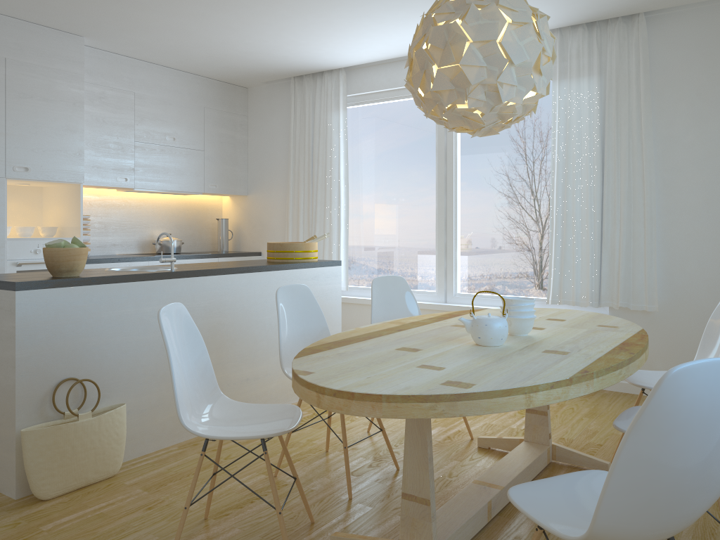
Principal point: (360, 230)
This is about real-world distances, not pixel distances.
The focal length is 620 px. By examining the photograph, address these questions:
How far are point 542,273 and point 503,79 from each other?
2834 mm

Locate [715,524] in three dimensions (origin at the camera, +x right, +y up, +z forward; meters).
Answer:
(1.42, -1.17, 2.48)

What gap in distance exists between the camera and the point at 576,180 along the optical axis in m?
4.62

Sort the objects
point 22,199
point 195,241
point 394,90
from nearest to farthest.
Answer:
point 22,199 < point 394,90 < point 195,241

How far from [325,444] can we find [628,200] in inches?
107

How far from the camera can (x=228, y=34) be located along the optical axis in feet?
15.9

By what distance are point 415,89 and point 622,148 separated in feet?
8.09

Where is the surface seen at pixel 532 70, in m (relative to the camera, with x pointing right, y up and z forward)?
(0.69, 0.64, 2.48)

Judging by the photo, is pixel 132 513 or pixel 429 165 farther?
pixel 429 165

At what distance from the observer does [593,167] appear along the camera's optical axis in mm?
4560

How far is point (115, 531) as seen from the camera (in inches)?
95.7

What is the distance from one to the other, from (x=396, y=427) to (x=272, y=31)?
3.04 m

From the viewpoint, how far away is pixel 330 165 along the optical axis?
19.5 feet

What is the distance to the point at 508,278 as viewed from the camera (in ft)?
16.8

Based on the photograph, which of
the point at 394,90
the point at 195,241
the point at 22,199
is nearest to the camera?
the point at 22,199

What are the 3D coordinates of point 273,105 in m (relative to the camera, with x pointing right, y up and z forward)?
(-0.90, 1.30, 6.46)

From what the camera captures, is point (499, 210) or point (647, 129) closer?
point (647, 129)

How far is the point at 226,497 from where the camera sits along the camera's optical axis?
2.74 metres

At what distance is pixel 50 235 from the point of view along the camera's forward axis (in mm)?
4962

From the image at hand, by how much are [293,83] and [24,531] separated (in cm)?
466

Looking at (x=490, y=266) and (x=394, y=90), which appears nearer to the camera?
(x=490, y=266)

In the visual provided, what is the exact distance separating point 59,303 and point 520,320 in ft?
6.83

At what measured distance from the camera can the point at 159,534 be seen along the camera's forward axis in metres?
2.41
